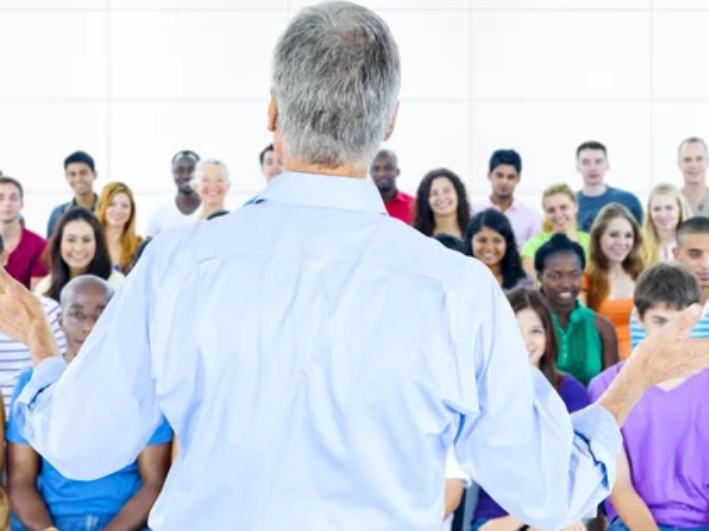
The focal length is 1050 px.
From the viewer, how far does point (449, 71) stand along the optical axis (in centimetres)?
810

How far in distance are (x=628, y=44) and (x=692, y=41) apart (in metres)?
0.50

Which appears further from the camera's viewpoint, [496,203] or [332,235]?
[496,203]

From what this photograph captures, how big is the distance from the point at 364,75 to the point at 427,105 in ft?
23.0

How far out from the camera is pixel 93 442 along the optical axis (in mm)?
1218

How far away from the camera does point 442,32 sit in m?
8.07

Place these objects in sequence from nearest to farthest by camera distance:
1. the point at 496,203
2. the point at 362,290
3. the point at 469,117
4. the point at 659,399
the point at 362,290, the point at 659,399, the point at 496,203, the point at 469,117

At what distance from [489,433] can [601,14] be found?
7359 millimetres

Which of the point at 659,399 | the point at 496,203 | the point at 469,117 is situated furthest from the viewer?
the point at 469,117

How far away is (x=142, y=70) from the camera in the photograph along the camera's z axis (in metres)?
8.14

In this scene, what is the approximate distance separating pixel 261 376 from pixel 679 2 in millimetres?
7617

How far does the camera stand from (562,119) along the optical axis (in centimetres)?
804

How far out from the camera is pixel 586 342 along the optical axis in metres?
3.83

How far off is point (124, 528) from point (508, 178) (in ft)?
11.9

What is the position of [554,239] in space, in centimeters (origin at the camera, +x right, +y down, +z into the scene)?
(81, -11, 425)

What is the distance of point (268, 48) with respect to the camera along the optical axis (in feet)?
26.7

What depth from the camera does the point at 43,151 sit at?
8.14 metres

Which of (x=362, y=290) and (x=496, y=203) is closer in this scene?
(x=362, y=290)

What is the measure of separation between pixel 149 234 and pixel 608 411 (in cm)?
550

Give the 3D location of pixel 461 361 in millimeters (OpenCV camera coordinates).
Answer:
(117, 105, 1151)

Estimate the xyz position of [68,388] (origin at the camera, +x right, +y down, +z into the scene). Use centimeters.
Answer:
(-32, 14, 121)

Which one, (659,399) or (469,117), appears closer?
(659,399)

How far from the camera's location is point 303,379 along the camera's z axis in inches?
44.5
